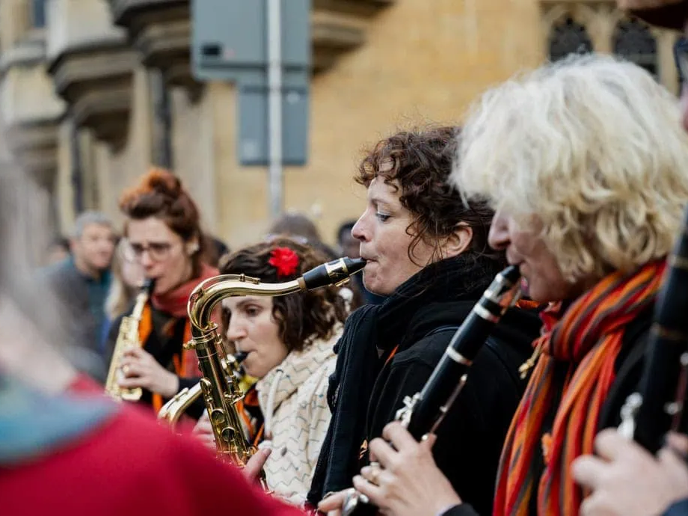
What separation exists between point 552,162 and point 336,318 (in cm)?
246

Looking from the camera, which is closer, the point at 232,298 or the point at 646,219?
the point at 646,219

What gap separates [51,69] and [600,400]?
17.6 meters

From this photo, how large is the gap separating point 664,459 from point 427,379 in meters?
1.12

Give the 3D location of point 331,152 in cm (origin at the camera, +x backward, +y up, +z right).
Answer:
(-1248, 100, -12)

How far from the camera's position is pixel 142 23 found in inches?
523

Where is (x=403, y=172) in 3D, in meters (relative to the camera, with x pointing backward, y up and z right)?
(-3.51, 0.23, 0.16)

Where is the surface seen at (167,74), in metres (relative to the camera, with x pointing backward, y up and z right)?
(-13.29, 1.87, -1.79)

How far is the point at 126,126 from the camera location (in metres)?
17.6

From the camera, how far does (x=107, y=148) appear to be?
19.6m

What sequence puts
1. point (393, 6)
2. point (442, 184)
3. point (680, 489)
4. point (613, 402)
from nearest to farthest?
1. point (680, 489)
2. point (613, 402)
3. point (442, 184)
4. point (393, 6)

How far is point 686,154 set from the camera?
2483mm

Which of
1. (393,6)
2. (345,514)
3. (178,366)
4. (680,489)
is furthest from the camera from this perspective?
(393,6)

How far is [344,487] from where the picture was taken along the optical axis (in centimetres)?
327

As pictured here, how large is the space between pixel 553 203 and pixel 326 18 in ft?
33.1

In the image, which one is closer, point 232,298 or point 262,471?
point 262,471

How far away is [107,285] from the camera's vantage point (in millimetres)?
10049

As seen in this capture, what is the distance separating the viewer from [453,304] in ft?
10.8

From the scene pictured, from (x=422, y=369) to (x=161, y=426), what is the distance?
1455 millimetres

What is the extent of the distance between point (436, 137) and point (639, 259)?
4.14 feet

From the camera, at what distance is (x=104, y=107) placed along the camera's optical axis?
680 inches

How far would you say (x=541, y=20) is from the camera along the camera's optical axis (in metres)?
13.0

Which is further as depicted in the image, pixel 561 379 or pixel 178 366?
pixel 178 366
